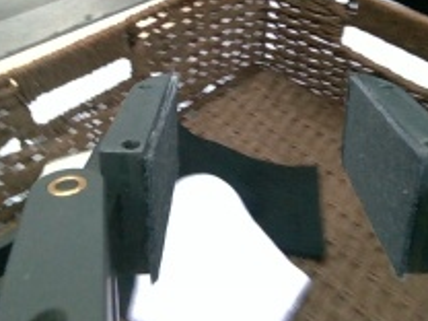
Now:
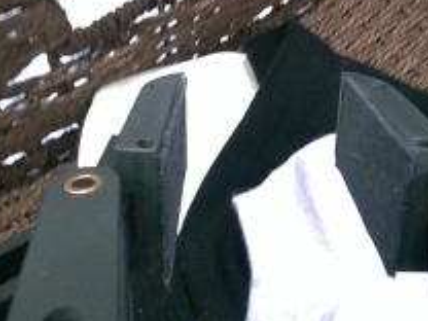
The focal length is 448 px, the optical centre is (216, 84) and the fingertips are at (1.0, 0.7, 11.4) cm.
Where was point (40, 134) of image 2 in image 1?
[6, 196]
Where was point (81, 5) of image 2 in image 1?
[40, 109]
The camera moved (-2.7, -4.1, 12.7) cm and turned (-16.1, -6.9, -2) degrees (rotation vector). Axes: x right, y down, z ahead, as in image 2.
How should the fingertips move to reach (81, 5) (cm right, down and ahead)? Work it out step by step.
In image 1: (40, 109)
Lens distortion: small
Corrected for the turn = (40, 109) rotated by (16.1, 6.9, 2) degrees = (98, -22)
Parallax in y = -22 - 5 = -27 px
Pixels from centre = -22 - 84 = -106 px
Depth = (focal length * move down - pixels from centre * move ahead) / parallax = (448 * (-4.1) - (-106) * 12.7) / (-27) = (-1836.8 - (-1346.2)) / (-27) = -490.6 / (-27) = 18.2 cm
Right of the camera = (x - centre x) * depth / focal length = (81 - 216) * 18.2 / 448 = -5.5 cm
Down from the camera = (y - centre y) * depth / focal length = (5 - 84) * 18.2 / 448 = -3.2 cm
Offset = (right, down, depth) - fingertips = (-5.5, -3.2, 18.2) - (1.0, 0.7, 11.4) = (-6.5, -3.9, 6.8) cm
Would the fingertips close on that exact spot? no
